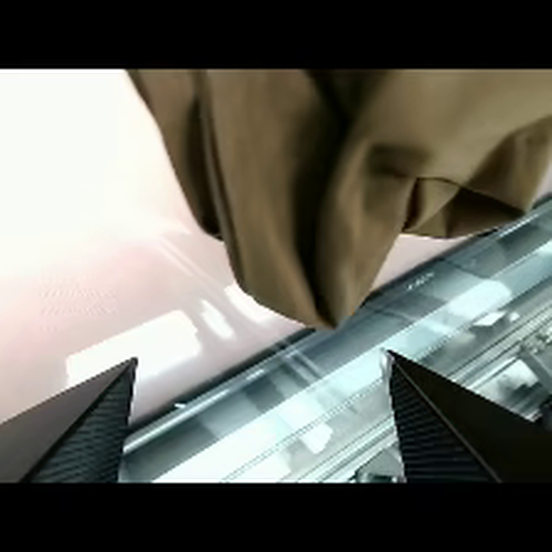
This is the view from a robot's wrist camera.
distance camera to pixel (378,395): 46.7 cm.
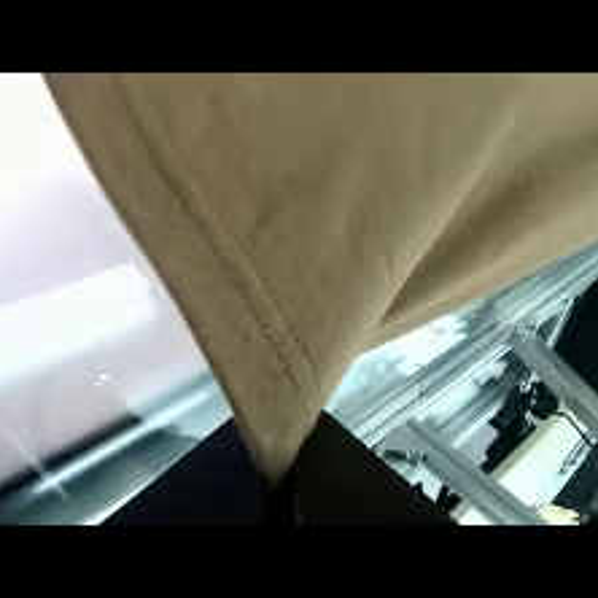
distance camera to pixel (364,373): 45.3 cm.
